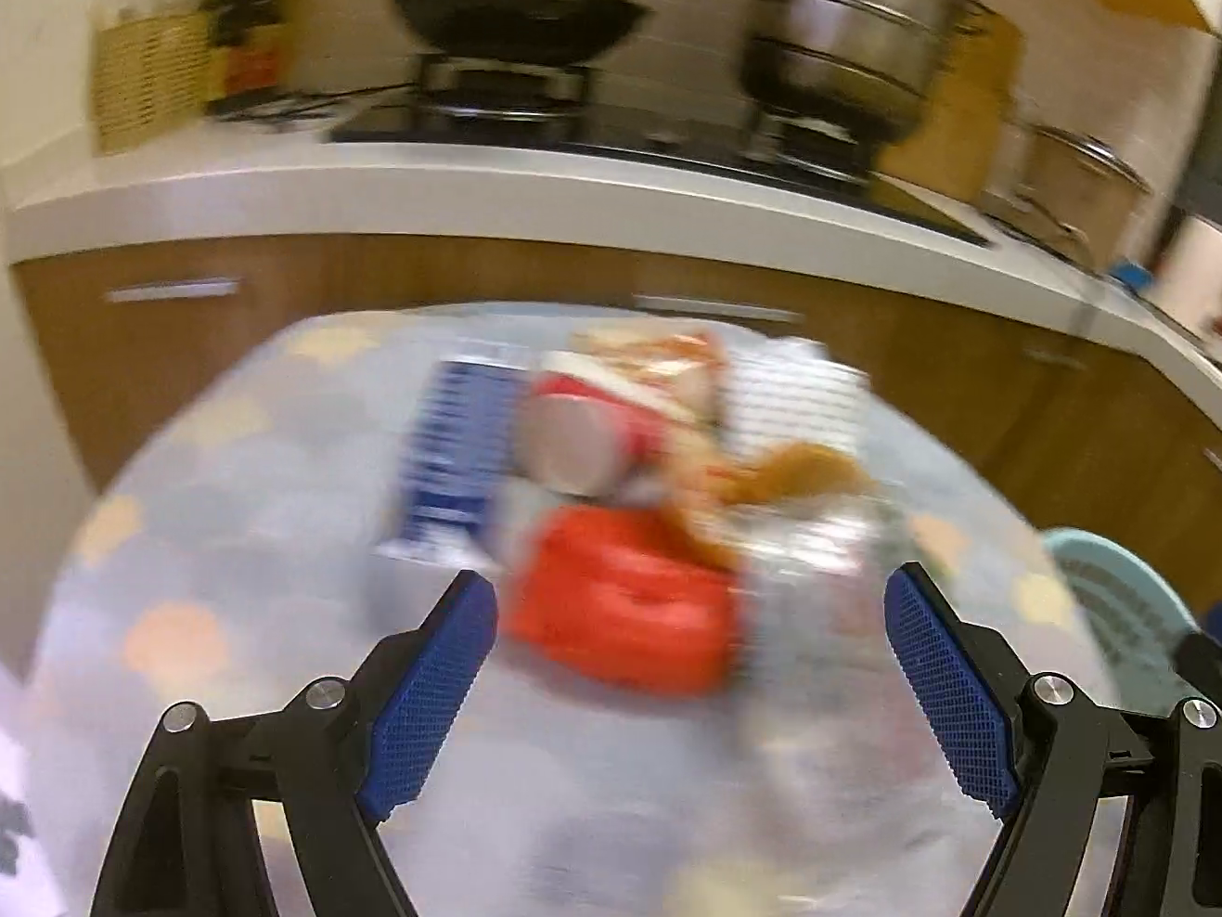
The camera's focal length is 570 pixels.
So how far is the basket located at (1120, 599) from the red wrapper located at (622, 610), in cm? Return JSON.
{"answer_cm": 56.5}

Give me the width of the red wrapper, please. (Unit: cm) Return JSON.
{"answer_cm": 8.7}

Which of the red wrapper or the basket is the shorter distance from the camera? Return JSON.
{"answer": "red wrapper"}

